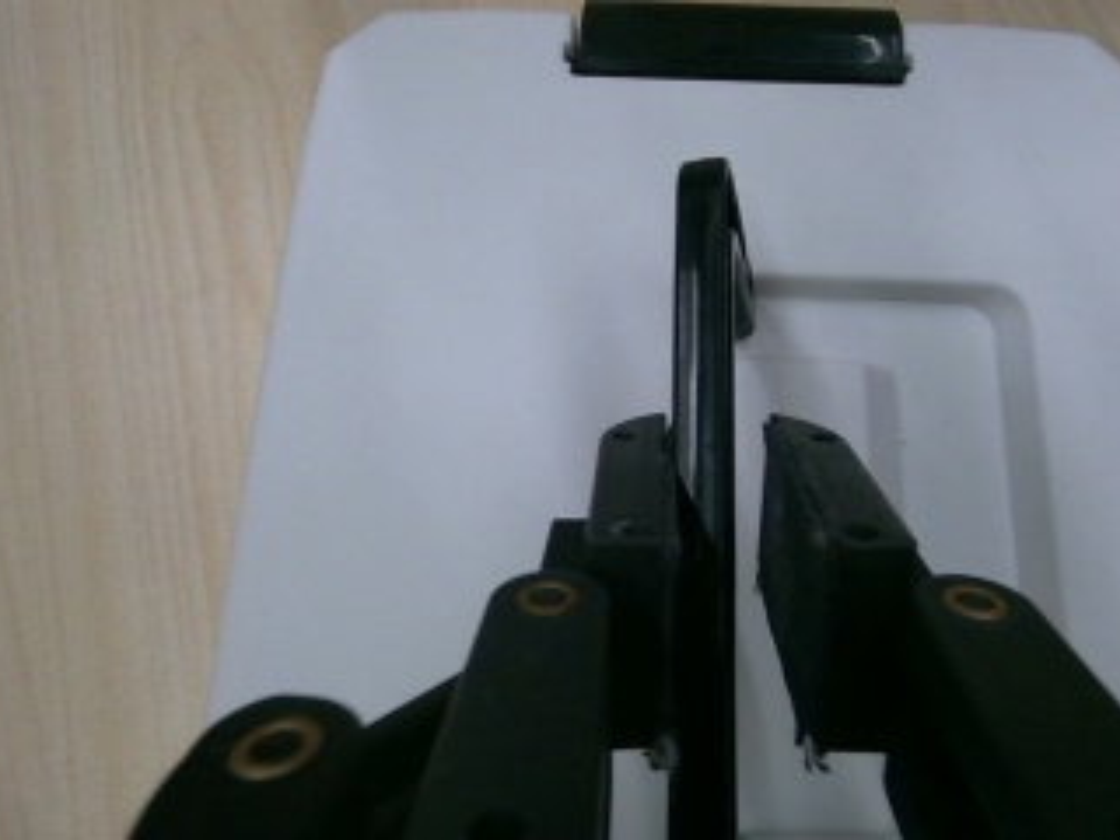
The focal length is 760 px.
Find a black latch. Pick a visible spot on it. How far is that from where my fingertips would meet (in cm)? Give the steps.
Where the fingertips would meet: at (699, 464), depth ≈ 11.2 cm
Black latch: at (642, 40), depth ≈ 15.0 cm
Ahead = object depth - fingertip depth = 15.0 - 11.2 = 3.8 cm
Right of the fingertips ≈ -0.8 cm
Down from the fingertips ≈ -8.2 cm
Straight-line distance = sqrt(ahead^2 + right^2 + down^2) = sqrt(3.8^2 + (-0.8)^2 + (-8.2)^2) = 9.1 cm
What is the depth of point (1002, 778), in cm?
5.1
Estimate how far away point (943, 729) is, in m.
0.06
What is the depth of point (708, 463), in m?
0.09
